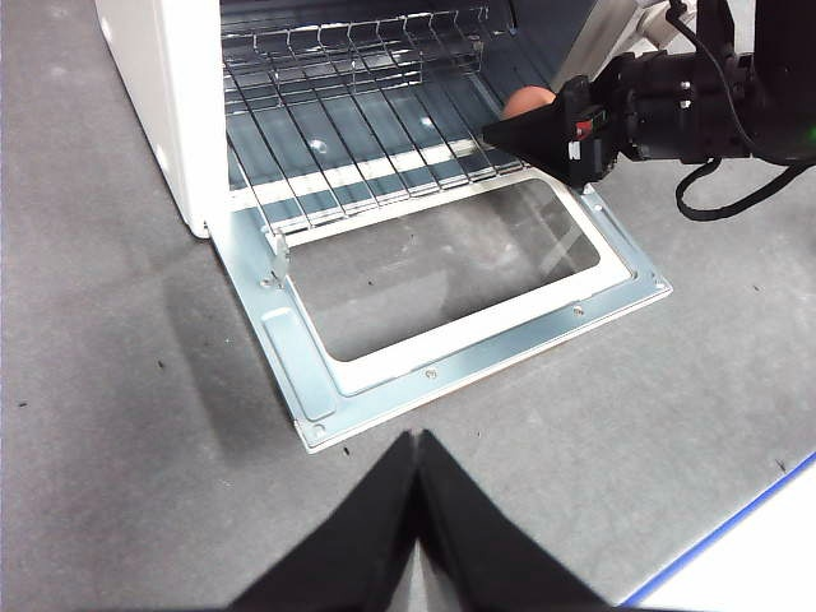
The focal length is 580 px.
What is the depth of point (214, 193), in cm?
34.5
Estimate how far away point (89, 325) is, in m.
0.355
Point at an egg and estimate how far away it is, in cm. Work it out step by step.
Pixel: (529, 102)
Opposite edges: (504, 107), (550, 90)
Apparent span = √((550 − 504)² + (107 − 90)²) = 49 px
Actual span ≈ 3.6 cm
Depth = focal length × actual span ÷ apparent span = 580 × 3.6 ÷ 49 = 42.6 cm
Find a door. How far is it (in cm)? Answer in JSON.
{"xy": [446, 332], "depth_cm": 36.6}
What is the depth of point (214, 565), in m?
0.309
